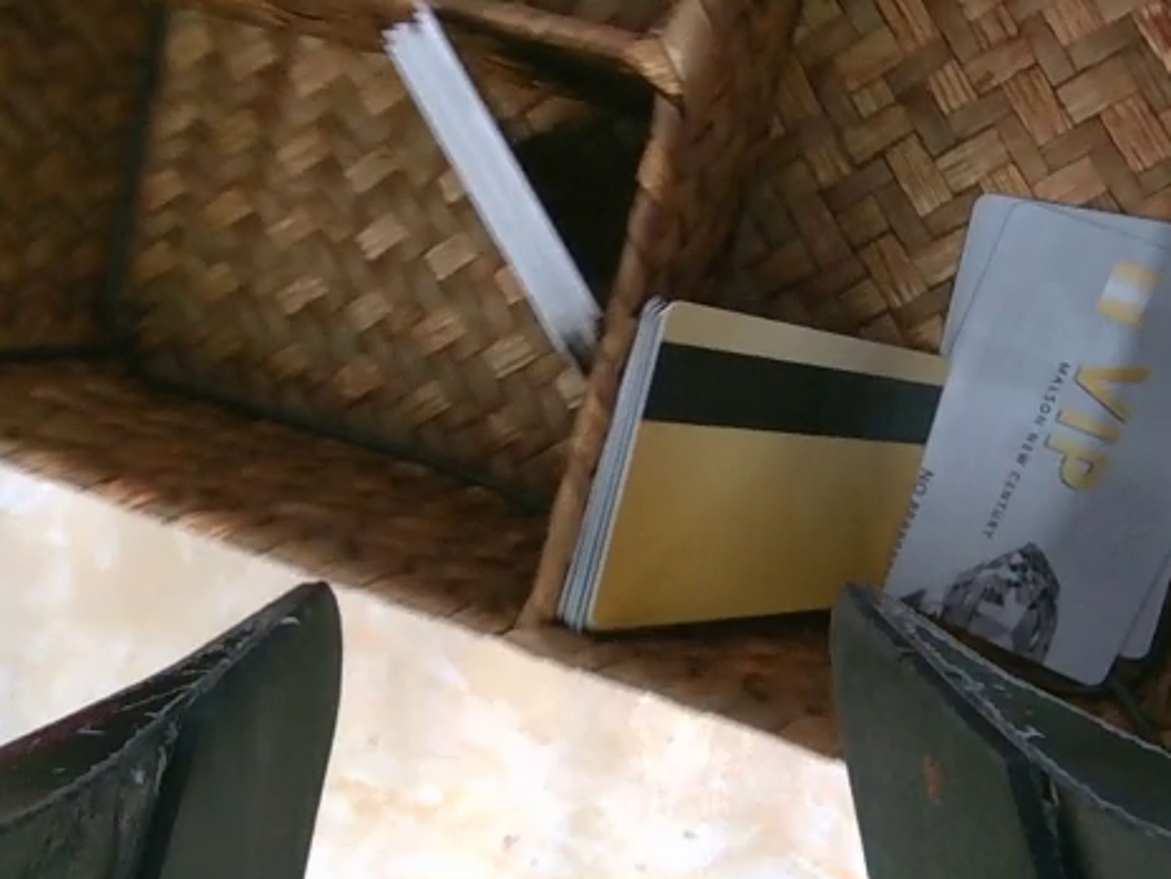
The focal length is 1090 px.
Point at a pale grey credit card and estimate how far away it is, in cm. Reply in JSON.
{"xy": [1114, 341], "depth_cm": 20.9}
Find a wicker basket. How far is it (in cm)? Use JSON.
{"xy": [1114, 16], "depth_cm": 20.6}
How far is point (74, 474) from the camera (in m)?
0.19
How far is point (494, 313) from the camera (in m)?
0.25
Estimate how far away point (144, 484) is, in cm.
19.3
